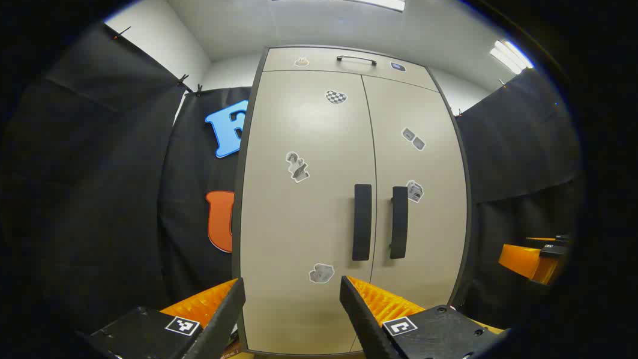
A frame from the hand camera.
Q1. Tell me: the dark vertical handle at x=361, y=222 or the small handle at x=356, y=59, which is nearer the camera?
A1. dark vertical handle

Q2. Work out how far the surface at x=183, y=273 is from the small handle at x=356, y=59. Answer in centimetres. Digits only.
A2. 108.0

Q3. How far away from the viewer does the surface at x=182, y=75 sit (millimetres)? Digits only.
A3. 688

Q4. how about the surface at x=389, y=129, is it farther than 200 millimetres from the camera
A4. yep

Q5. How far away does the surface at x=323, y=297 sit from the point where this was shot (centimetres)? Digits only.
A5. 28.4

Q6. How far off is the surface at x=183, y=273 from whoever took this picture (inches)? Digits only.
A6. 22.7

